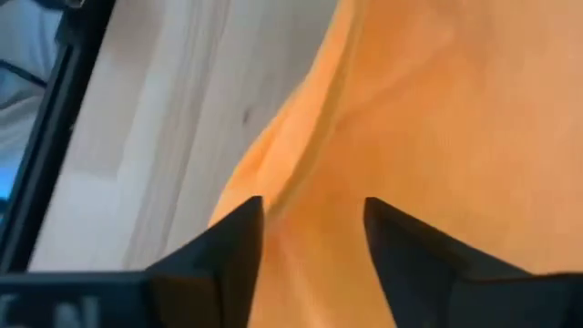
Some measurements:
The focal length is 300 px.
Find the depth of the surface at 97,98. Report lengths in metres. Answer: 0.203 metres
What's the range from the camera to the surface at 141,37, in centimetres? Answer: 20.3 centimetres
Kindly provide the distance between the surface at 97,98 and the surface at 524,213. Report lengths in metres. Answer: 0.258 metres
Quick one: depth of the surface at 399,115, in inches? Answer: 5.9 inches
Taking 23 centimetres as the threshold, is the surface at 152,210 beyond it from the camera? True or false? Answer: False
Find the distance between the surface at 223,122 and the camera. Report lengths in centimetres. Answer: 17.6 centimetres
